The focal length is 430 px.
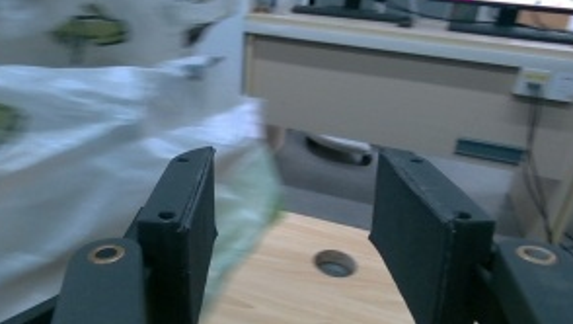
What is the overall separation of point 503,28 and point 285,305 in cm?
145.5

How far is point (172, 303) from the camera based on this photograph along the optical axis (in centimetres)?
7.3

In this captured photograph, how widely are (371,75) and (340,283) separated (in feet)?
3.478

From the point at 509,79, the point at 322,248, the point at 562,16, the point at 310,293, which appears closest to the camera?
the point at 310,293

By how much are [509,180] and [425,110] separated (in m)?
0.838

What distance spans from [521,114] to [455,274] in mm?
1427

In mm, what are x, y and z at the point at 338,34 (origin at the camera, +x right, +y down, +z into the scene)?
(165, -413, 1375)

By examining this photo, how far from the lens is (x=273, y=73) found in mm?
1508

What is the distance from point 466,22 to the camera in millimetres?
1557

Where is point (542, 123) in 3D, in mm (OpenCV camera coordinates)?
(764, -114, 1307)

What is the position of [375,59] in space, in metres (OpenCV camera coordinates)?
(0.284, -0.331, 1.382)

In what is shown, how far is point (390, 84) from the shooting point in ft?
4.594

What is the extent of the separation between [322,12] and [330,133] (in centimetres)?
48.2

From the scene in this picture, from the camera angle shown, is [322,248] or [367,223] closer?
[322,248]

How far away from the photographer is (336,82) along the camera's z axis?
4.764 ft

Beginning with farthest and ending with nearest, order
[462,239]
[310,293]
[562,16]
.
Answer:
[562,16] → [310,293] → [462,239]

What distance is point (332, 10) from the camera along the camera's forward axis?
1.665 meters

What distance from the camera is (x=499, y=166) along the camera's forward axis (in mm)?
1401

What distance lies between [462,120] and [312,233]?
1.018 m

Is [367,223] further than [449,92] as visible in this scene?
Yes

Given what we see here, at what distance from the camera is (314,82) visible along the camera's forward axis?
147.7 centimetres

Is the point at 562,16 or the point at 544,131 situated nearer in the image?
the point at 544,131

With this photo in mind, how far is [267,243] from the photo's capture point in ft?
1.664
